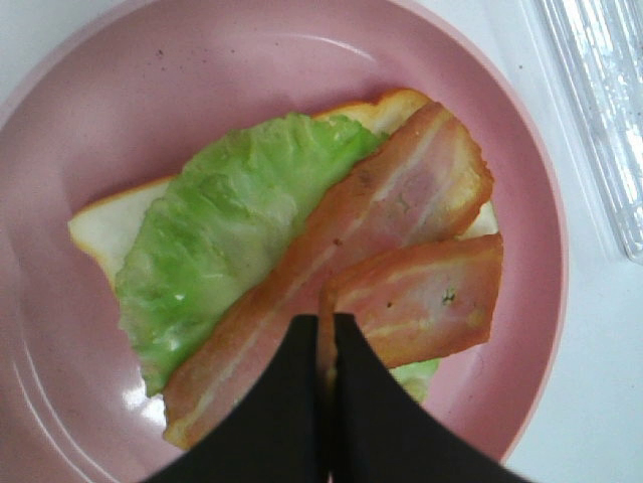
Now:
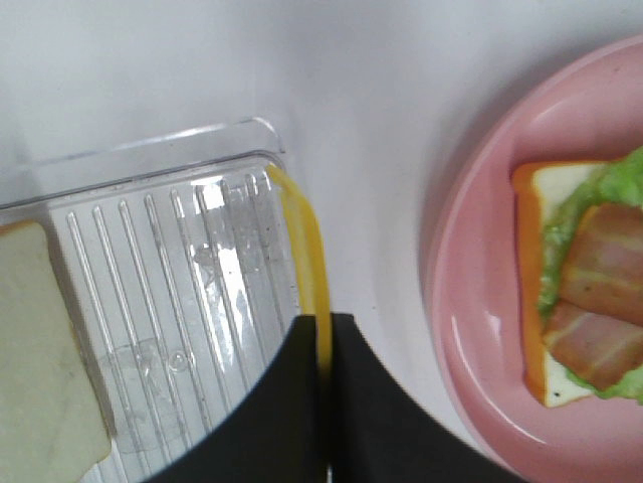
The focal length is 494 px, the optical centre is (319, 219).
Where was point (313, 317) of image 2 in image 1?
on the gripper
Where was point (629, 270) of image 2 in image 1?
[246, 306]
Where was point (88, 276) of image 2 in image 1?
out of view
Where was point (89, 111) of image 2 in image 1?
out of view
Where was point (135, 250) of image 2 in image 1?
out of view
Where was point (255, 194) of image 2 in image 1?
out of view
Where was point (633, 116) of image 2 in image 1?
[217, 101]
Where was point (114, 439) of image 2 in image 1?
out of view
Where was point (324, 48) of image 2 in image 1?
out of view
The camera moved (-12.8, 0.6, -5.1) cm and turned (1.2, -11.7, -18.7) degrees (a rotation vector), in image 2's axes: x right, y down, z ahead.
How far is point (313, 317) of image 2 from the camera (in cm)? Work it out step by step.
In image 1: it moves with the camera, so can't triangulate
Depth by eye ≈ 11.5 cm
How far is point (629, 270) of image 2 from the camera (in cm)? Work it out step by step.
In image 1: (246, 306)
Lens distortion: small
Corrected for the turn = (246, 306) rotated by (-1.2, 11.7, 18.7) degrees = (320, 304)
Parallax in x = 320 - 629 = -309 px
Pixels from centre = 320 - 319 = 1 px
Depth = (focal length * move right - pixels from centre * move ahead) / parallax = (494 * (-12.8) - 1 * (-5.1)) / (-309) = (-6323.2 - (-5.1)) / (-309) = -6318.1 / (-309) = 20.4 cm
